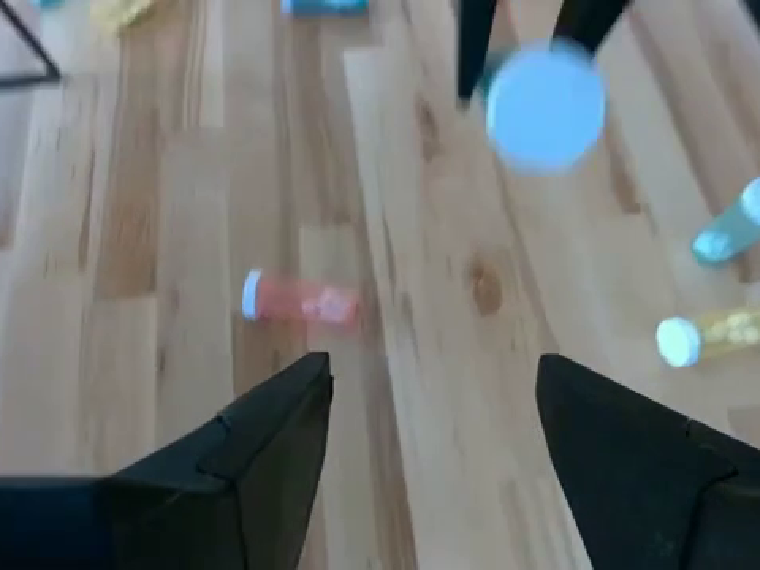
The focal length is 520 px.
**Question:** Is a right pan the correct fix for the yellow bottle @ x=695, y=339 being off-centre?
1) no 2) yes
**Answer:** 2

**Question:** If a sheet were pulled sideways across the picture so it covered the pink-red bottle @ x=279, y=300 before the yellow bottle @ x=695, y=339, which side would it come from, right or left?
1) right 2) left
**Answer:** 2

**Question:** Suppose the pink-red bottle @ x=279, y=300 was the goal and the gripper had been traveling to the left as the camera sees it. Has it stopped short or overshot?
1) stopped short 2) overshot
**Answer:** 1

